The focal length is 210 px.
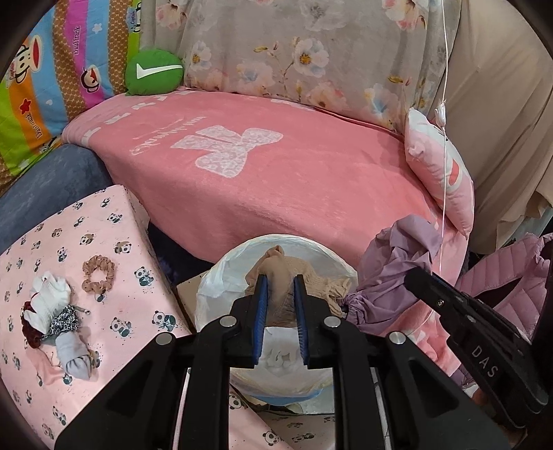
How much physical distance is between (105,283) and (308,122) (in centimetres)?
72.9

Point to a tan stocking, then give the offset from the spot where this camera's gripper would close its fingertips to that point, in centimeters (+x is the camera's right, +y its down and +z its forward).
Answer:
(277,267), offset (-0.2, -1.1, -0.8)

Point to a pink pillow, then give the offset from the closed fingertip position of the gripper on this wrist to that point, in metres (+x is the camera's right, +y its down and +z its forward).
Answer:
(439, 166), offset (0.431, -0.198, 0.315)

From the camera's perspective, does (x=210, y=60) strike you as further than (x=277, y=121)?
Yes

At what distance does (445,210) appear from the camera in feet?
1.767

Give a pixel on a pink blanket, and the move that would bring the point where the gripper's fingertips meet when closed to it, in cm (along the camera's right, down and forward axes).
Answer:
(270, 180), offset (-2.2, -12.6, 28.3)

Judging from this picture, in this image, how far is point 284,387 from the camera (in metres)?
0.192

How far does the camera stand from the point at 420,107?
611 millimetres

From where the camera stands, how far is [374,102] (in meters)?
0.699

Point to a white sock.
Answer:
[48,301]

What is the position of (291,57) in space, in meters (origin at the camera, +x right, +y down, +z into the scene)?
(0.043, -0.698, 0.677)

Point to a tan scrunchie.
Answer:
(99, 275)

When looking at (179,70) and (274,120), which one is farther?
(179,70)

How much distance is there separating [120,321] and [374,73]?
101.4cm

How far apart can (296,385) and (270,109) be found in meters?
0.835

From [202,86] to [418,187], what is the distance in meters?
1.116

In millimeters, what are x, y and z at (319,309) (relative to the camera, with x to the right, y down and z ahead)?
(16, 36, 87)

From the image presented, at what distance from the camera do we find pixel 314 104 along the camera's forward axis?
82.0 centimetres

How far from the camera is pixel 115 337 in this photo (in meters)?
0.193

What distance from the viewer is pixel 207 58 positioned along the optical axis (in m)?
0.765

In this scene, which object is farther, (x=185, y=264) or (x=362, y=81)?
(x=362, y=81)

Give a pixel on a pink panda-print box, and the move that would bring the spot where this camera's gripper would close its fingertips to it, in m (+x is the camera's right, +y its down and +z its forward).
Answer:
[114, 249], offset (-0.289, 0.005, 0.153)

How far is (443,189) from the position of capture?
47.8 centimetres
